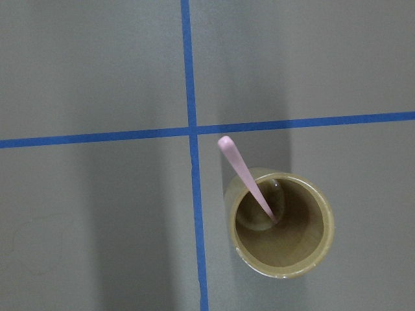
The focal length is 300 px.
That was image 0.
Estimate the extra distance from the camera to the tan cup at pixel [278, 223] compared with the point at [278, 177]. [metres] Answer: 0.106 m
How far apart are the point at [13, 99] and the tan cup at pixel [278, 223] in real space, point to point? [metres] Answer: 0.347 m
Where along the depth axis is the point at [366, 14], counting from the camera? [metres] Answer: 0.355 m
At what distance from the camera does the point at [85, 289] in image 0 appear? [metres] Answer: 0.362 m
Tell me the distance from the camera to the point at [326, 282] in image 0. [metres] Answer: 0.358 m
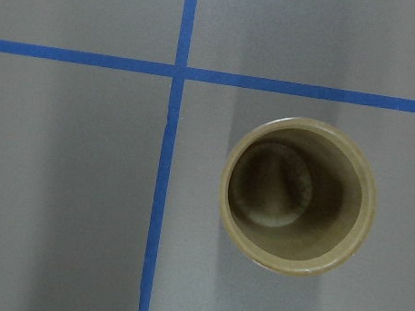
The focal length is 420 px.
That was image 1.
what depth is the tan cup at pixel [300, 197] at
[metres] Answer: 0.325 m
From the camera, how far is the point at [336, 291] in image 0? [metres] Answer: 0.358 m
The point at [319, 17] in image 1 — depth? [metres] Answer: 0.339 m
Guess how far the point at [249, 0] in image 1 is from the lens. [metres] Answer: 0.342 m
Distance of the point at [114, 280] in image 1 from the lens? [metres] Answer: 0.345 m
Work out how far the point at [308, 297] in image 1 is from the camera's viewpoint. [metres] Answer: 0.337 m
